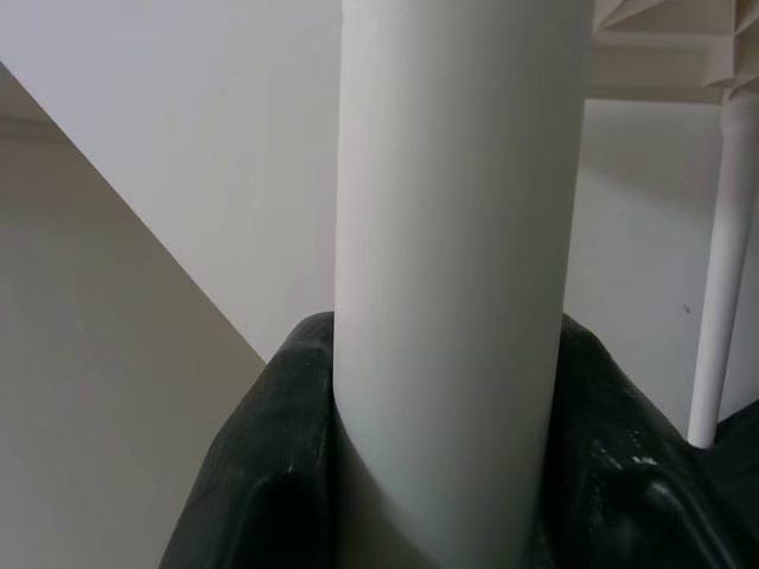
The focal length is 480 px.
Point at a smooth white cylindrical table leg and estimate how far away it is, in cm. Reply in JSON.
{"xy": [463, 91], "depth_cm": 5.5}
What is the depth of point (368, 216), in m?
0.060
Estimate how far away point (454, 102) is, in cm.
5.5
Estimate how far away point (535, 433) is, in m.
0.062
